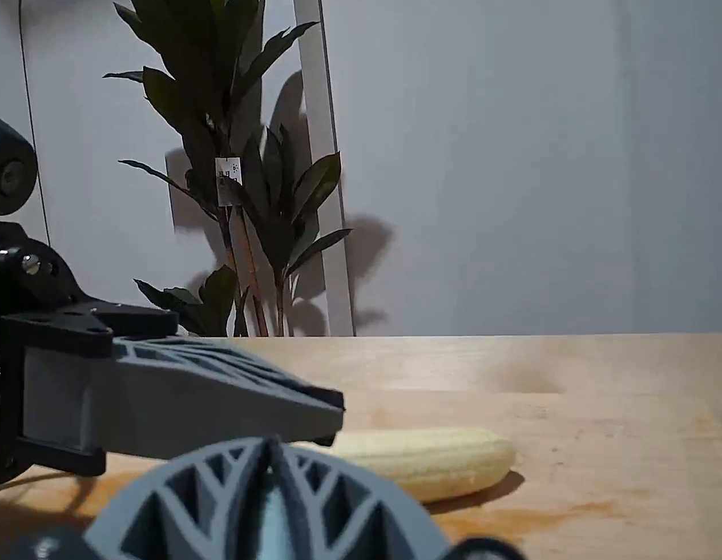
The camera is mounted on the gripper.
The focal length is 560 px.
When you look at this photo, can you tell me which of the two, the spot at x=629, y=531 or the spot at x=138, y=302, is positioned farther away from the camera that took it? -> The spot at x=138, y=302.
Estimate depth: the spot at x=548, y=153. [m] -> 1.53 m.
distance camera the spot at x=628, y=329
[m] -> 1.54 m.
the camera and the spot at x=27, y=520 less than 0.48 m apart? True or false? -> True.
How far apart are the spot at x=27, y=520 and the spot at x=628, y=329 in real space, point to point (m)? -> 1.58 m.
